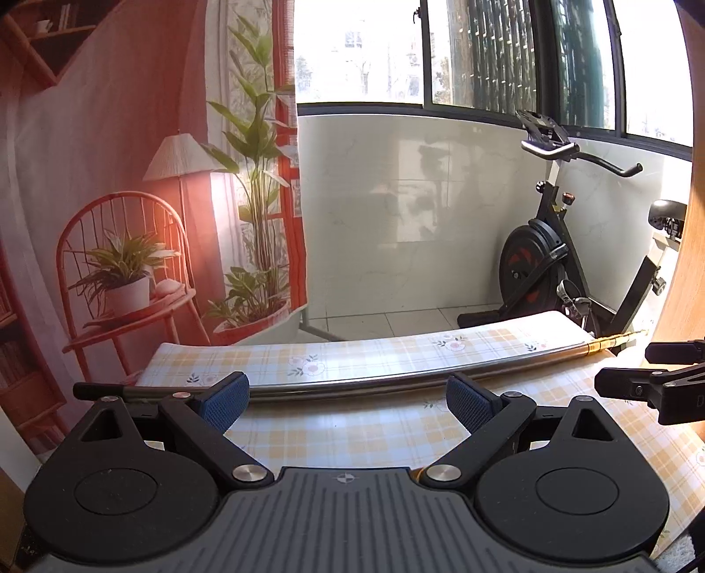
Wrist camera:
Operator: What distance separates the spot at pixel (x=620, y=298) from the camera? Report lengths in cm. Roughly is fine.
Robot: Roughly 101 centimeters from the viewpoint.
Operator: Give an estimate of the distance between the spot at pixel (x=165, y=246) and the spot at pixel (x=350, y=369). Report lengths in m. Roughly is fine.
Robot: Roughly 0.66 meters.
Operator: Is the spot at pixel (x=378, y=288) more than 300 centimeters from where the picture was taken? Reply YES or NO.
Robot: NO
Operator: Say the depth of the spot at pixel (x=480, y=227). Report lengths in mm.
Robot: The depth is 1580 millimeters.
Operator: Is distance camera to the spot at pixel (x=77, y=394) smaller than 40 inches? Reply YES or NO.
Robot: YES
